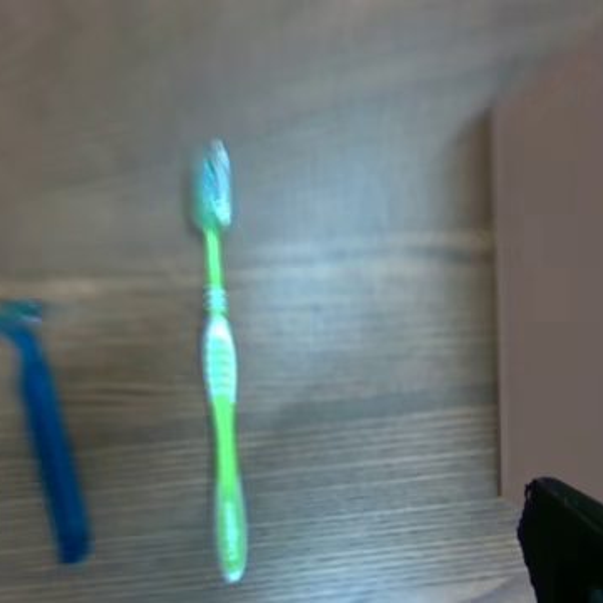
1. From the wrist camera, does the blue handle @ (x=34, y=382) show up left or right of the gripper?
Left.
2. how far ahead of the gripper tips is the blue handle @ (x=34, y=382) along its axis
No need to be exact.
13 centimetres.
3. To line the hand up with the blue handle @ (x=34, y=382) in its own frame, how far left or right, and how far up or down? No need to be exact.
Left: 10 centimetres and down: 6 centimetres.
